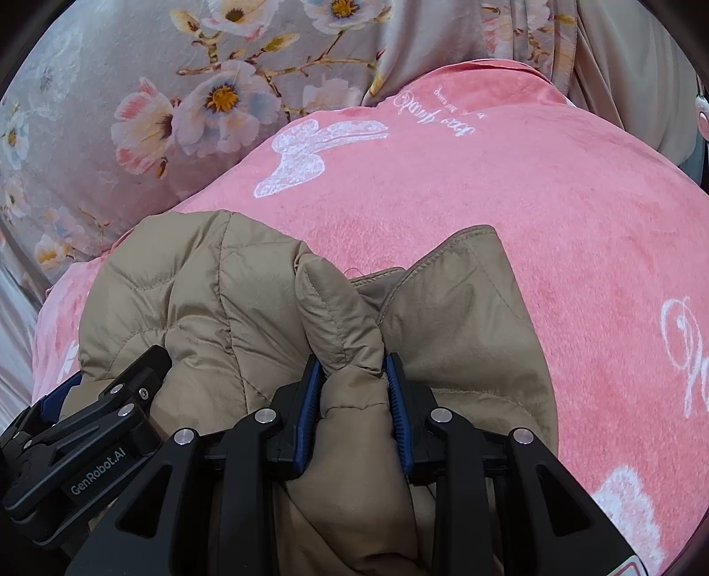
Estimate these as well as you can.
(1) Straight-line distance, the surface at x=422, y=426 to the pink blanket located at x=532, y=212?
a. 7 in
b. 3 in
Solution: a.
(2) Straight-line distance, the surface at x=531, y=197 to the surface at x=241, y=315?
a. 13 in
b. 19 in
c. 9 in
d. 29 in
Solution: c.
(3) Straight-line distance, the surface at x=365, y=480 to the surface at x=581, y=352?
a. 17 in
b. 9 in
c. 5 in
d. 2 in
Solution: c.
